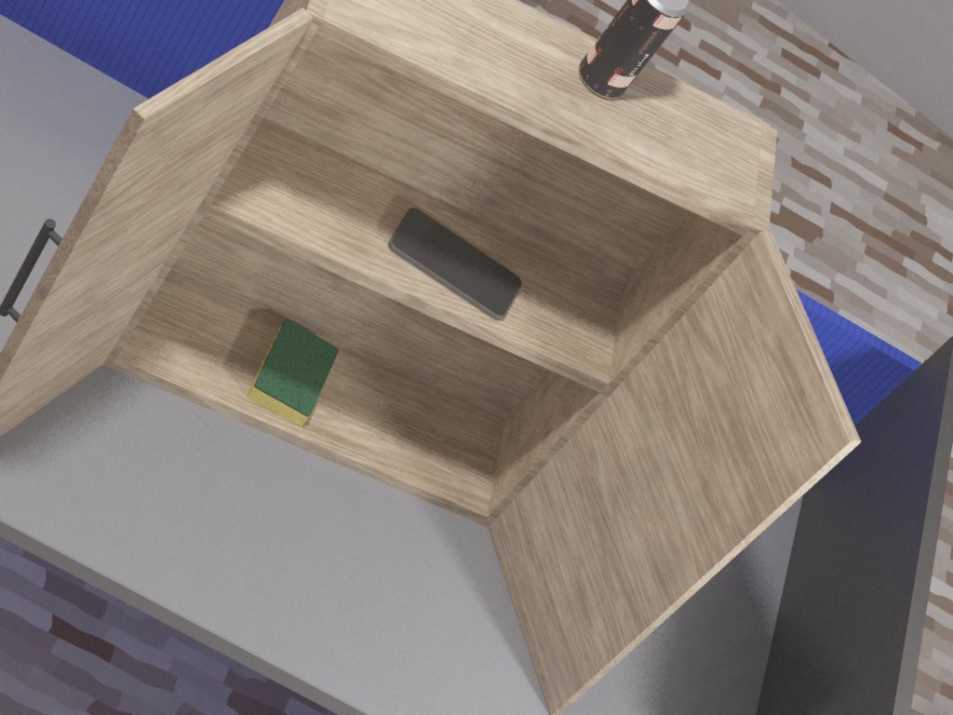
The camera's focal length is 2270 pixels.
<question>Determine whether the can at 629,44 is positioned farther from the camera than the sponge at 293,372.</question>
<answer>No.</answer>
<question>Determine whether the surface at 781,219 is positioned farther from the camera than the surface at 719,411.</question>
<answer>Yes.</answer>
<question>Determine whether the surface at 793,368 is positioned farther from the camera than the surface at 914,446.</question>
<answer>No.</answer>
